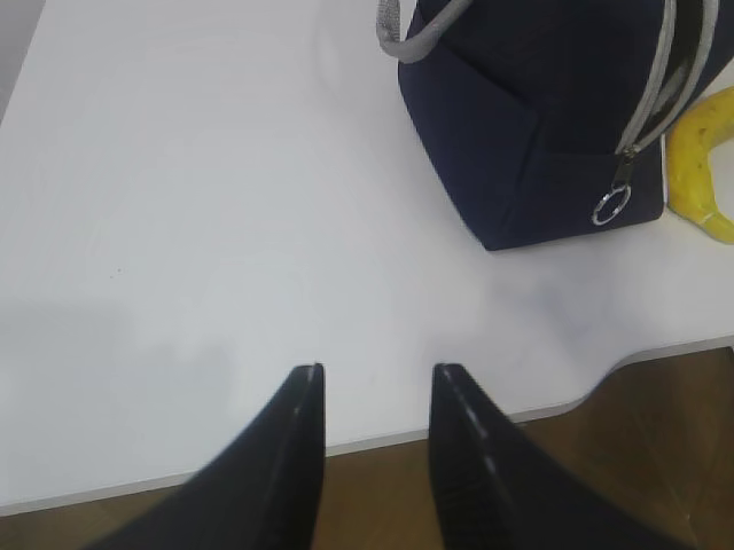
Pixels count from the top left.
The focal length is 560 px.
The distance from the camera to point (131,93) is 21.7 inches.
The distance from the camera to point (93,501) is 13.3 inches.
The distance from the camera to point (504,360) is 14.8 inches.
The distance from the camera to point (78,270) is 16.9 inches.
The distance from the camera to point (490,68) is 12.8 inches.
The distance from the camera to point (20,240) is 17.6 inches.
